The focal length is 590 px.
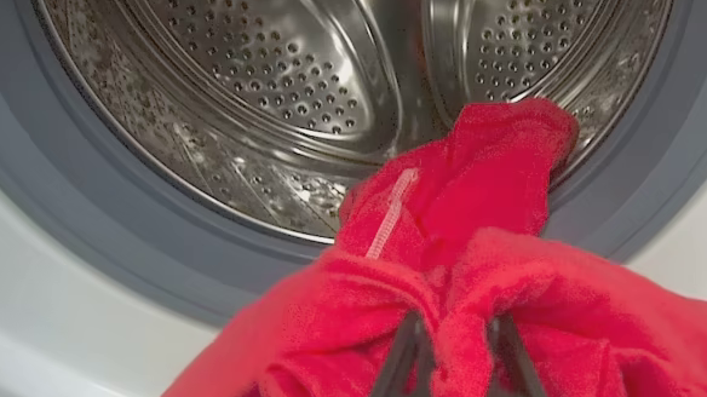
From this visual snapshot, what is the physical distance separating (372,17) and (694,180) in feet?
1.292

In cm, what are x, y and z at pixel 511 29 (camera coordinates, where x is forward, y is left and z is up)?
(56.6, -15.3, 16.2)

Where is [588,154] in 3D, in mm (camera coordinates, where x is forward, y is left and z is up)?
(306, -127, 25)

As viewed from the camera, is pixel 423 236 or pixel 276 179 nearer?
pixel 423 236

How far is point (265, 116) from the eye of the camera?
648 mm

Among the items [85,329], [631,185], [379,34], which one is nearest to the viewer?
[631,185]

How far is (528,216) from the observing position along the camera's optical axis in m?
0.303

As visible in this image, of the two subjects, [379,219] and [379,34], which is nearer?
[379,219]

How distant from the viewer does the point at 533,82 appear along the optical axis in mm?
586

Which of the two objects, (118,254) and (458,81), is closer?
(118,254)

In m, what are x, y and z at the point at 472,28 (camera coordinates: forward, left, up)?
(0.566, -0.115, 0.161)

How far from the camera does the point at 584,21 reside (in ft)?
1.818

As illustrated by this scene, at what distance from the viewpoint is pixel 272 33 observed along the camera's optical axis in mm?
604

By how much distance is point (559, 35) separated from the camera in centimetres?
56.3

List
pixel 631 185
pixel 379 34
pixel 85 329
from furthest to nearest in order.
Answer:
1. pixel 379 34
2. pixel 85 329
3. pixel 631 185

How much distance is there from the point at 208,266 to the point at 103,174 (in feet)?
0.210

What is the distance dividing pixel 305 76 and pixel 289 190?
11.8 cm

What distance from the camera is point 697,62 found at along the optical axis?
0.229m

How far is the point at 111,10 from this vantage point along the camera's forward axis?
0.591 meters

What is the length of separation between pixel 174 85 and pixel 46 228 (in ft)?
1.230

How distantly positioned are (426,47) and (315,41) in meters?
0.108

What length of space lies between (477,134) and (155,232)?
0.594 ft

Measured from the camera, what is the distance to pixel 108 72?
21.32 inches
